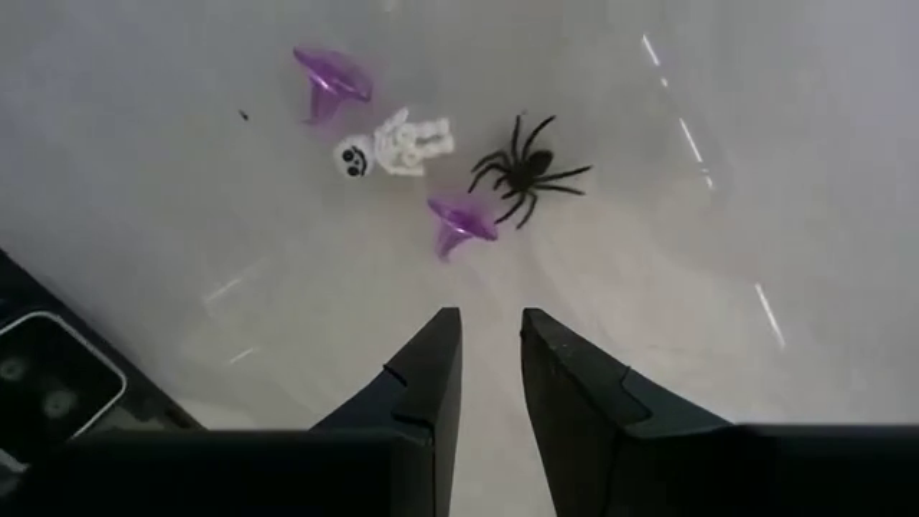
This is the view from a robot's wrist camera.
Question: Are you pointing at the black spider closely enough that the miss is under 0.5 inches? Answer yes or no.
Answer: No.

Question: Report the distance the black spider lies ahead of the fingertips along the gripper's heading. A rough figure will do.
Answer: Still 2 inches.

